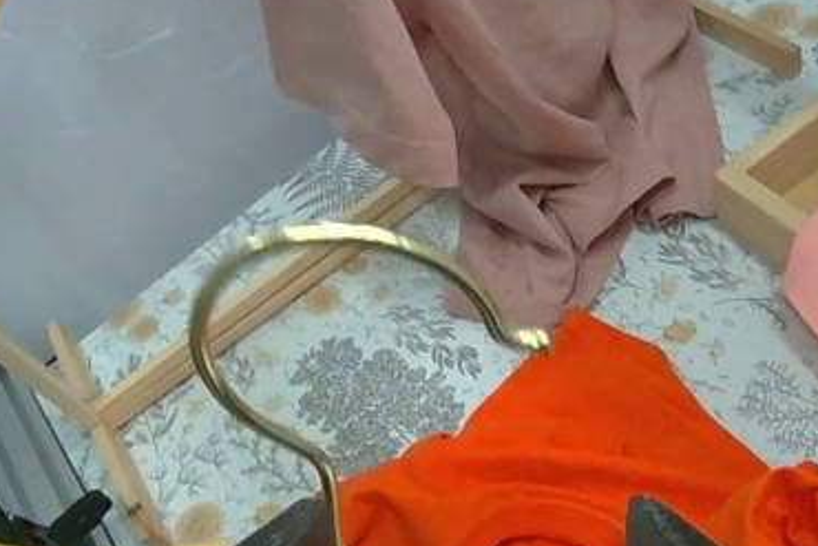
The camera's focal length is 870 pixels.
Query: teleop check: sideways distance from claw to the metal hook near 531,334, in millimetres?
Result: 31 mm to the right
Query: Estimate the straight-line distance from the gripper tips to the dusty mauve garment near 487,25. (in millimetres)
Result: 435 mm
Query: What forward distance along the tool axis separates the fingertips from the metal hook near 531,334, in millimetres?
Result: 333 mm
